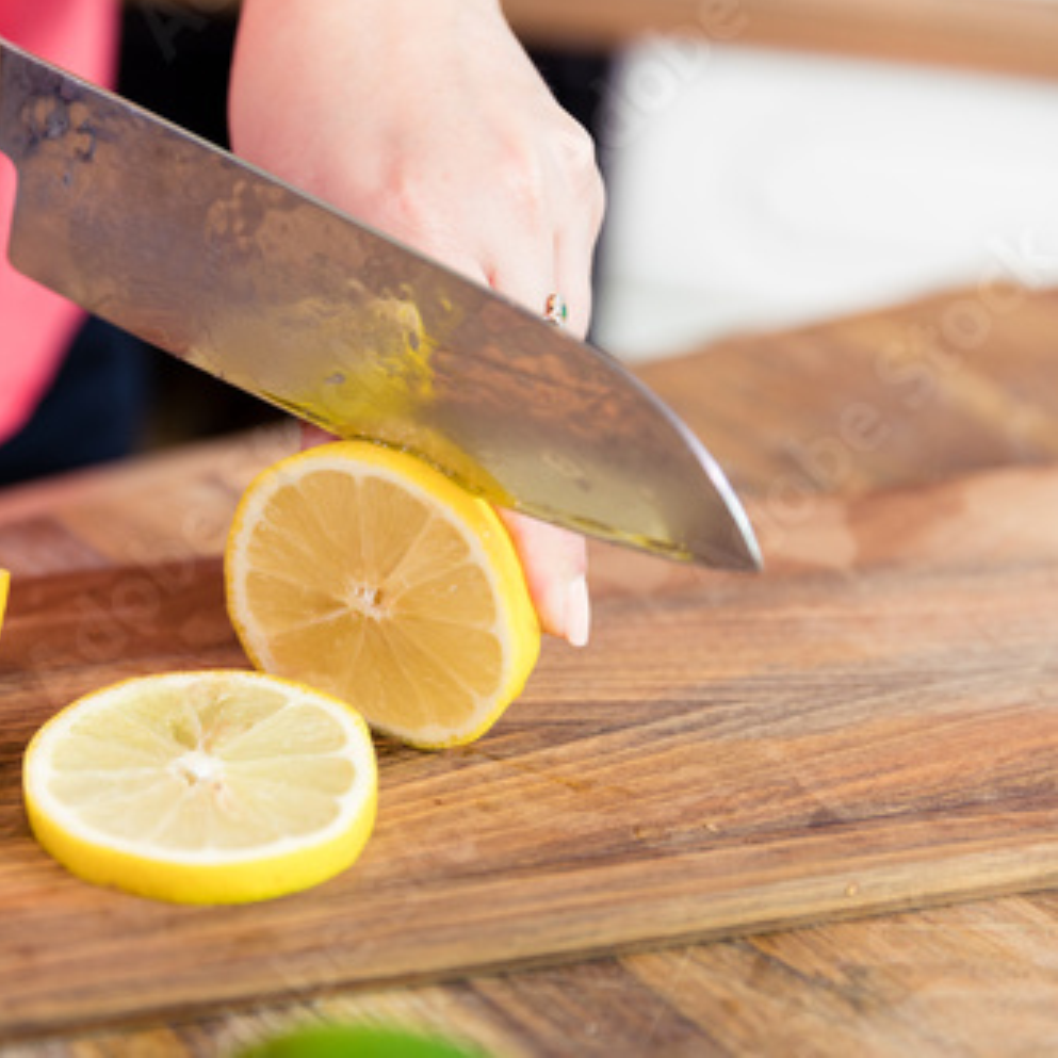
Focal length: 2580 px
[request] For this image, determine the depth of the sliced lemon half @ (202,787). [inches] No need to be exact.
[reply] The depth is 17 in.
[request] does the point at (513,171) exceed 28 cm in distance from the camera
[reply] Yes.
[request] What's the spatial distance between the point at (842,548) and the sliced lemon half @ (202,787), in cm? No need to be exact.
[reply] About 20 cm, straight-line.
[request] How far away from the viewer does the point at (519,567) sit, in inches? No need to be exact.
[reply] 19 in or so.
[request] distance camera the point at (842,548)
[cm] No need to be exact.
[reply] Around 58 cm.
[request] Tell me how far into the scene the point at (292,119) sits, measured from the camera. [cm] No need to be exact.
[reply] Maybe 51 cm.
